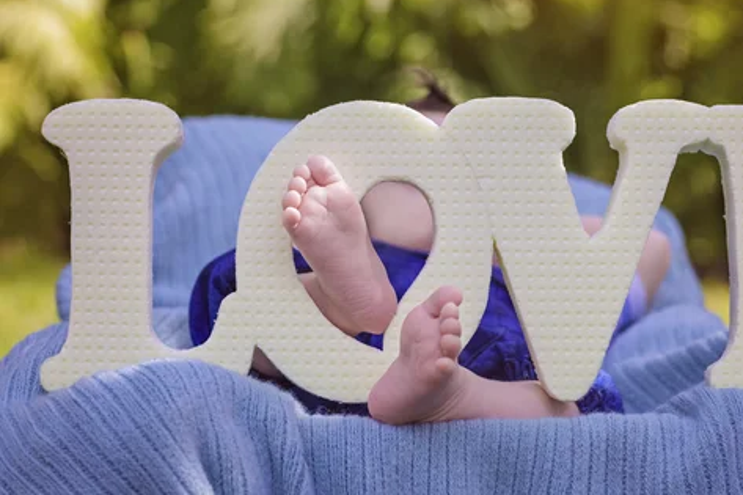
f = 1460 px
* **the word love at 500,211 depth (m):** 0.793
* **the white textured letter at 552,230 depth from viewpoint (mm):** 795
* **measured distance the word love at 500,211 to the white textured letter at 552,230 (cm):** 3.0
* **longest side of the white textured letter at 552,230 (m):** 0.160
